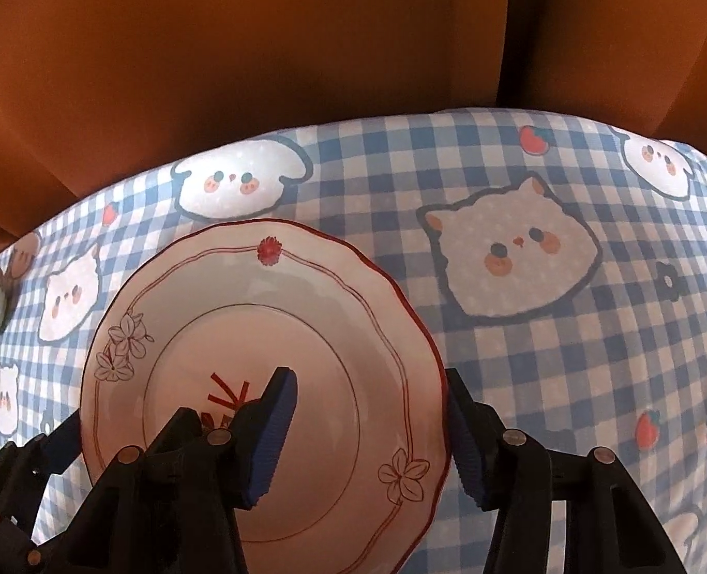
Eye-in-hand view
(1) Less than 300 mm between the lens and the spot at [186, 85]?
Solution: Yes
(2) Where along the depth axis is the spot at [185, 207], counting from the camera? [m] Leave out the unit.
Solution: 0.196
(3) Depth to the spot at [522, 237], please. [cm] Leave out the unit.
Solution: 15.5
